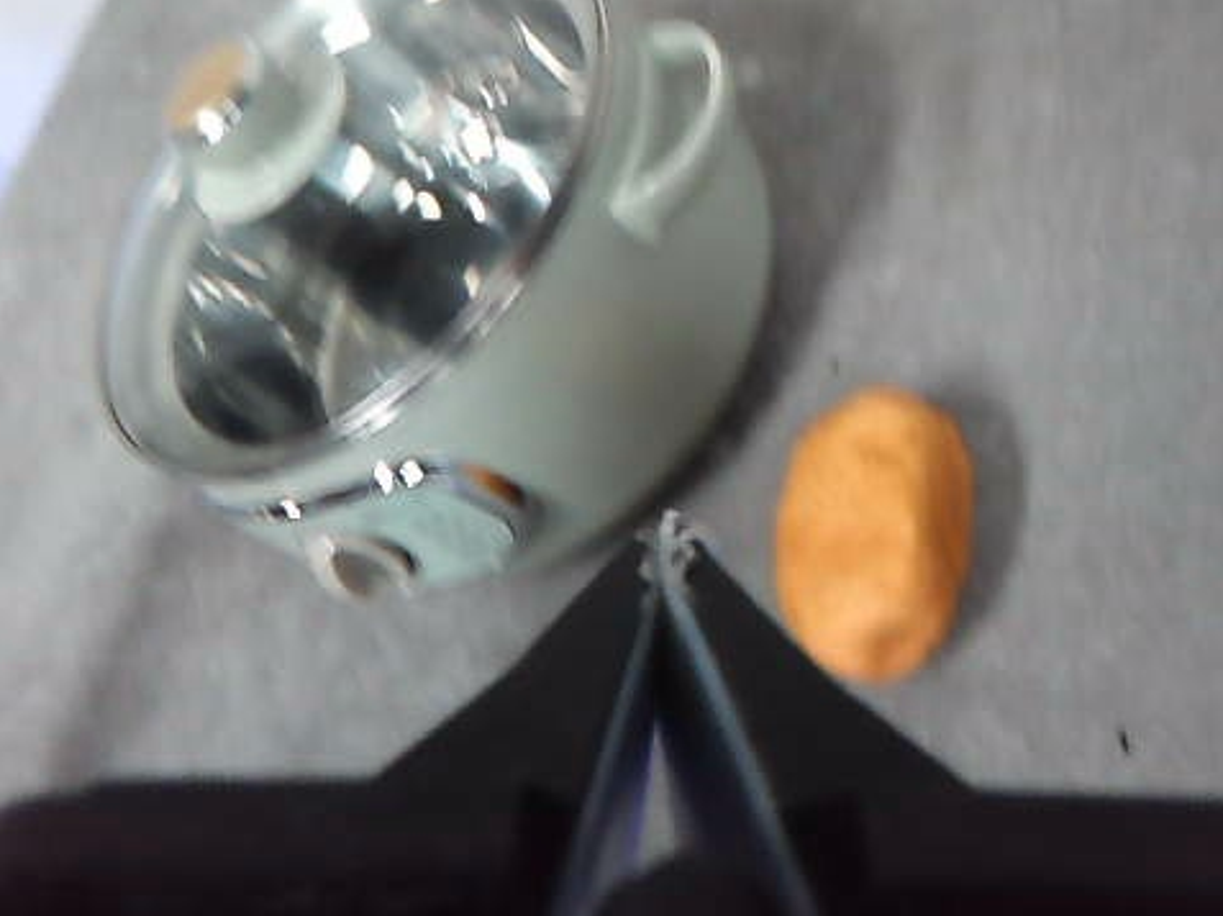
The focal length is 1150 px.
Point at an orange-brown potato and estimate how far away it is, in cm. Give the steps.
Pixel: (873, 552)
Opposite edges: (867, 678), (881, 388)
Apparent span = sqrt((881 - 867)**2 + (678 - 388)**2) = 290 px
Physical span ~ 9.1 cm
Depth = focal length * physical span / apparent span = 1150 * 9.1 / 290 = 36.1 cm
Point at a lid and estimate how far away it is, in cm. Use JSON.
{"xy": [355, 193], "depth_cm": 50.8}
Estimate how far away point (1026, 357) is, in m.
0.402
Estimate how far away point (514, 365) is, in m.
0.370
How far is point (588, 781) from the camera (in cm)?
7.9
